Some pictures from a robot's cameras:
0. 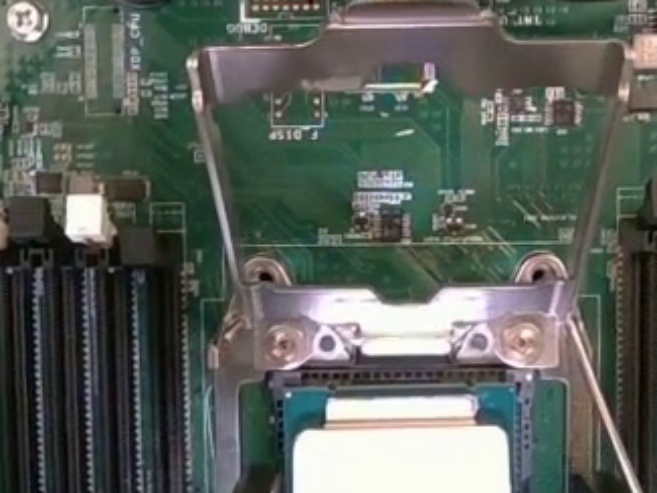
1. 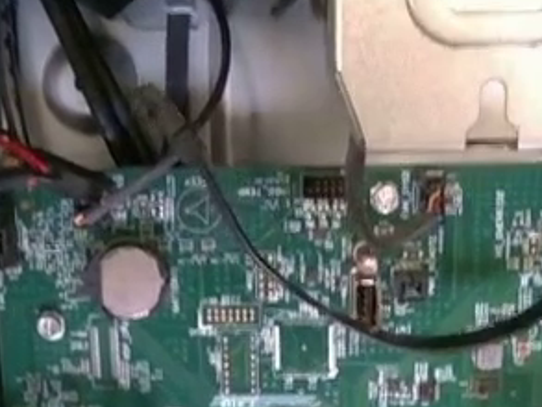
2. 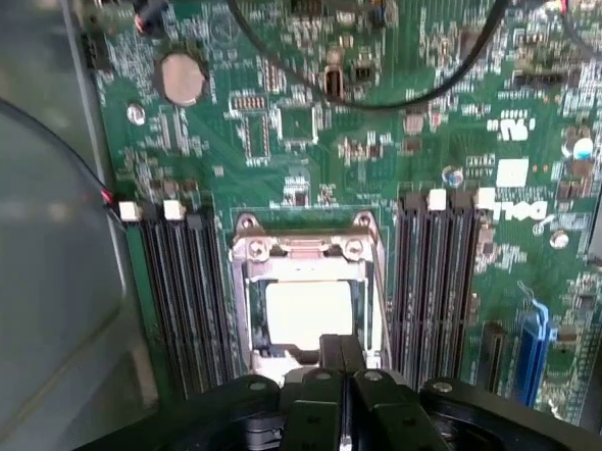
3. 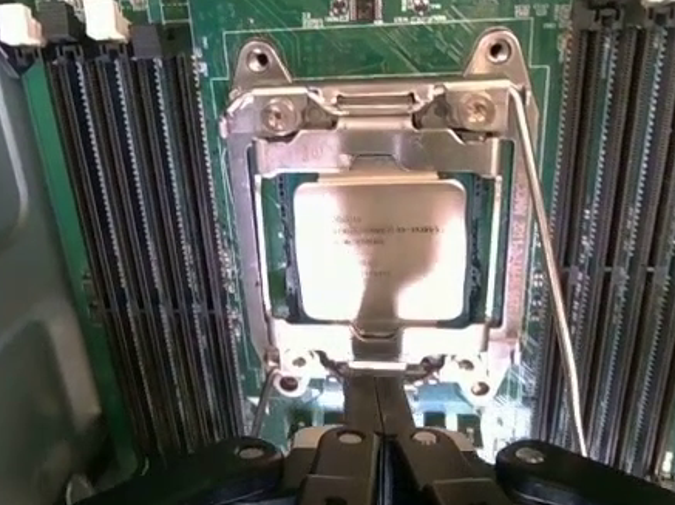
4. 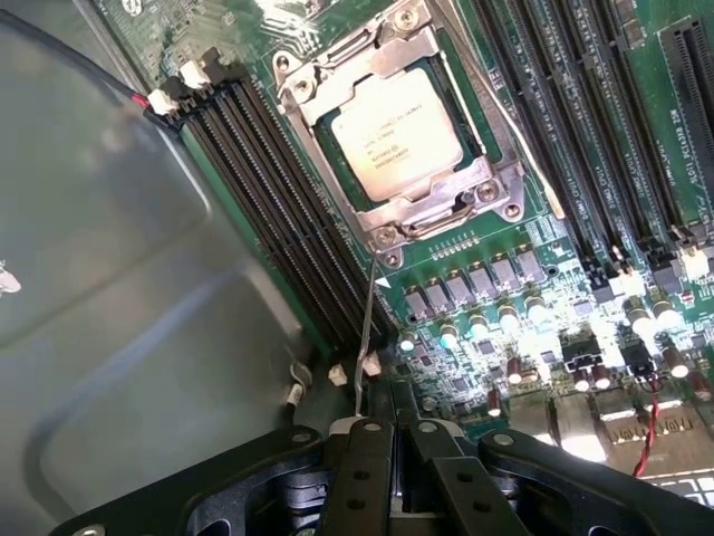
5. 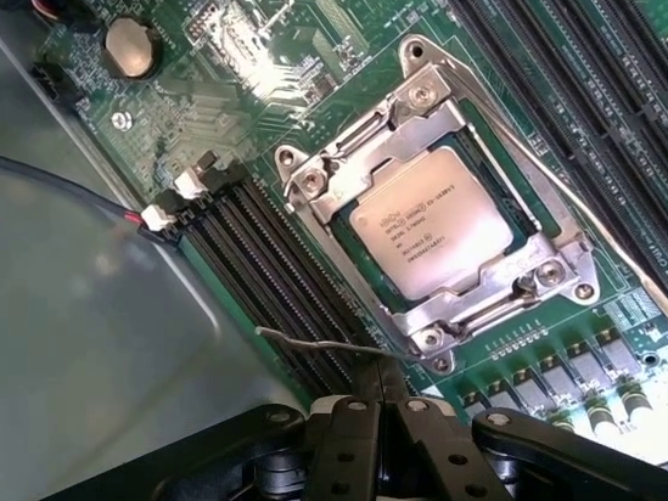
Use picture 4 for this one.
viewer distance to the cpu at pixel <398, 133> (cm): 17.1
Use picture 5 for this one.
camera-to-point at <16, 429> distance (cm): 12.1
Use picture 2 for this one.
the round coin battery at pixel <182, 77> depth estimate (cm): 17.3
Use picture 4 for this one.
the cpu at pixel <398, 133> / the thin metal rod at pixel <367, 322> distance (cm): 9.0
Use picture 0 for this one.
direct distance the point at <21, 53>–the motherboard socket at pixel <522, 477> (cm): 13.3
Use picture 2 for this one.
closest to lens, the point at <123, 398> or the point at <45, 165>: point at <45, 165>
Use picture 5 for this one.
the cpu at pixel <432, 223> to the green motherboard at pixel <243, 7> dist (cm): 9.7
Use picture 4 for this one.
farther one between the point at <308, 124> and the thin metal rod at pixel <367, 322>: thin metal rod at pixel <367, 322>
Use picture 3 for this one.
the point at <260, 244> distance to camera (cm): 16.3
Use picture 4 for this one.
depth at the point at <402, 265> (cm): 20.5
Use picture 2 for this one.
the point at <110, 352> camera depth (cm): 19.4
